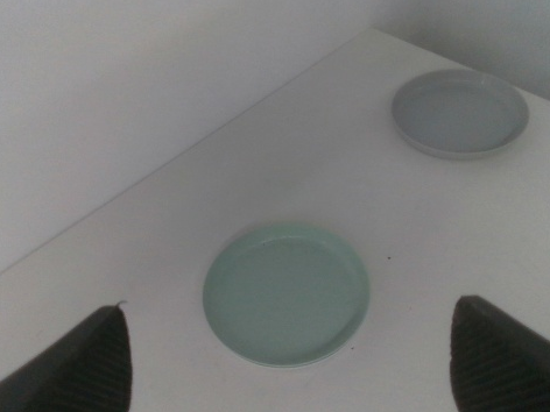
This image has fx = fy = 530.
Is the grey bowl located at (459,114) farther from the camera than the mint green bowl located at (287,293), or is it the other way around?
grey bowl
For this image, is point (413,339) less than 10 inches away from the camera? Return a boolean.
false
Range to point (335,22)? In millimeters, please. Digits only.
873
